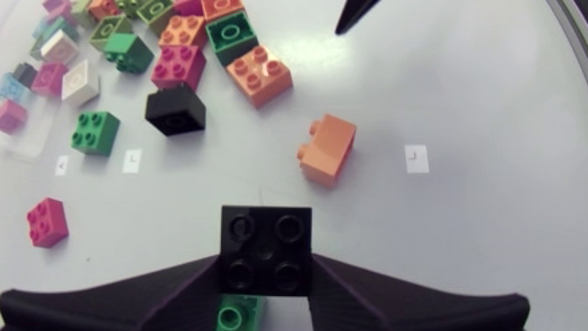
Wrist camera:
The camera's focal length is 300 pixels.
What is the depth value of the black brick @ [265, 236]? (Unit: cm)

About 10.8 centimetres.

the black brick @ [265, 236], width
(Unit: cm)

About 3.2 centimetres.

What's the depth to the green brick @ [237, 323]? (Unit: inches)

About 6.0 inches.

